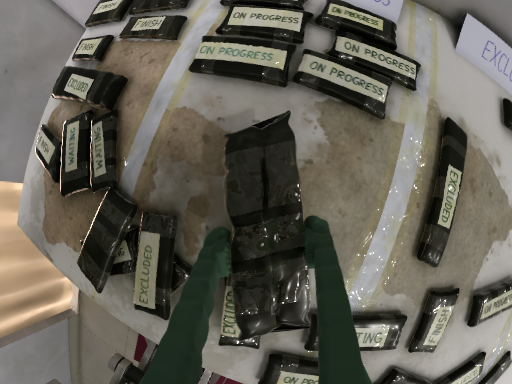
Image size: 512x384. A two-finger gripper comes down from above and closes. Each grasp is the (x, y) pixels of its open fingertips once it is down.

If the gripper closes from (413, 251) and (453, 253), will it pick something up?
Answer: No

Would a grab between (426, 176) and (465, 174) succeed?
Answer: Yes

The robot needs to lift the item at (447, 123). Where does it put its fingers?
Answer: [[416, 193], [465, 204]]

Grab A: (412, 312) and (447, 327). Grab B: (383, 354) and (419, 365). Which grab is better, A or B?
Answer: A

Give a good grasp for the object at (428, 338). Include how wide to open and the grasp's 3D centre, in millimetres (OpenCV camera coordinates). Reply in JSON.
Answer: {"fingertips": [[409, 314], [453, 317]], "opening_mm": 79, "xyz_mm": [213, 149, 197]}

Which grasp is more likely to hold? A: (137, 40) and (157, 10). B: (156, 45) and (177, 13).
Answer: B

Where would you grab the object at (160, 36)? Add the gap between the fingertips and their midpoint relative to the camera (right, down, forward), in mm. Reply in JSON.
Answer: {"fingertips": [[142, 45], [162, 14]], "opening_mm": 62, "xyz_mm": [-152, -240, 263]}

